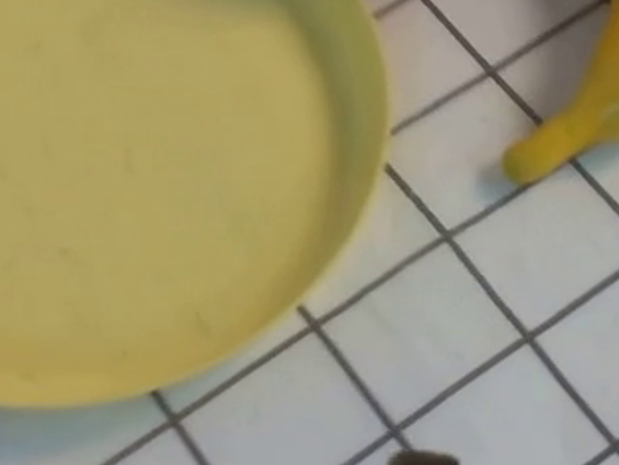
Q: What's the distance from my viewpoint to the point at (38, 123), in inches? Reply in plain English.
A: The point at (38, 123) appears at a camera distance of 14.7 in.
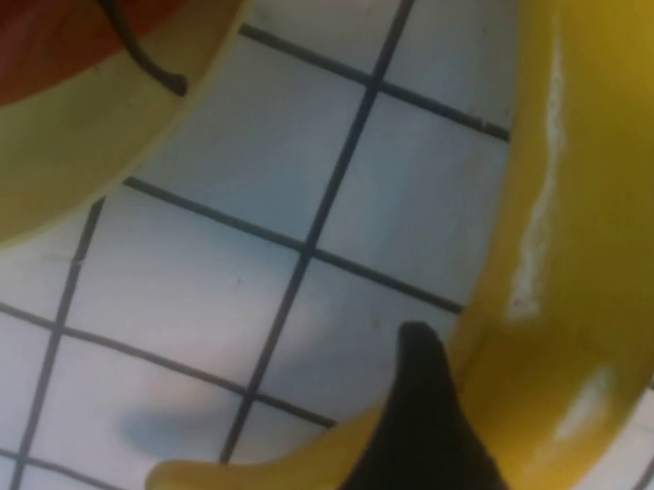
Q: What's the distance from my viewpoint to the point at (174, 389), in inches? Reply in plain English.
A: The point at (174, 389) appears at a camera distance of 6.8 in.
